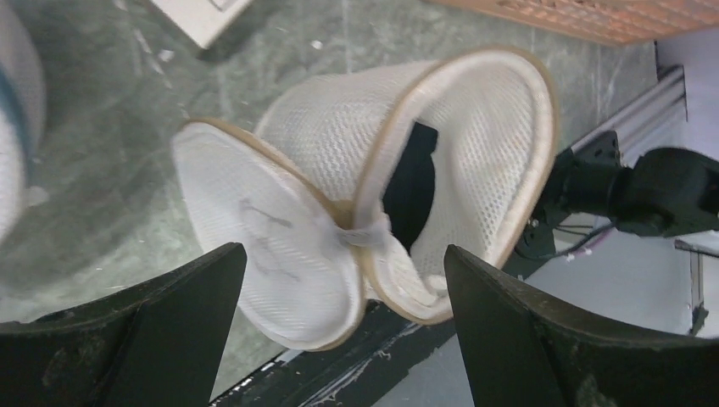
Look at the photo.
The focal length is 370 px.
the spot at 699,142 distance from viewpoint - 0.582 m.
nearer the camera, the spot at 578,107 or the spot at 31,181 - The spot at 31,181.
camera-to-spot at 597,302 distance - 0.557 m.
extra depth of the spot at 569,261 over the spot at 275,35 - 0.224 m.
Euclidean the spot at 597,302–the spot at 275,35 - 0.584 m.
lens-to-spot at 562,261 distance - 0.498 m.
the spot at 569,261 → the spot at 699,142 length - 0.321 m.
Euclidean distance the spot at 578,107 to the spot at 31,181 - 0.546 m.
